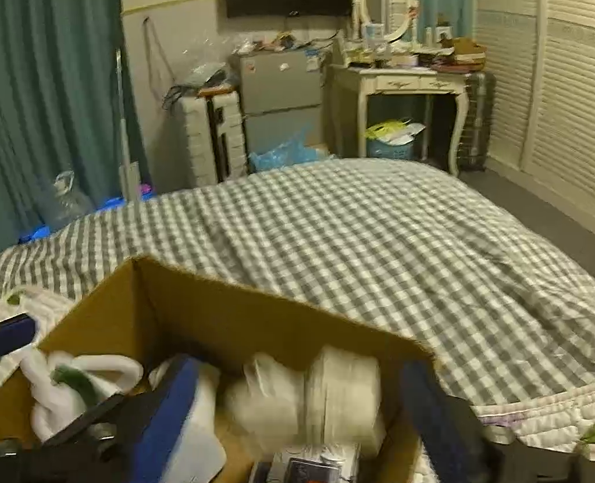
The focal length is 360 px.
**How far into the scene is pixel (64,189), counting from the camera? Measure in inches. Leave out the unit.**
52.1

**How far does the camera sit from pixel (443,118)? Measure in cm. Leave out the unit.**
208.4

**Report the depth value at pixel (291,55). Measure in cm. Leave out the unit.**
154.1

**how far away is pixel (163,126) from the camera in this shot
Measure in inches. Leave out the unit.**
71.8

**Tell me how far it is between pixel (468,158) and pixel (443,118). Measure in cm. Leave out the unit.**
31.4

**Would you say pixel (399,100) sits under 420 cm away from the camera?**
Yep

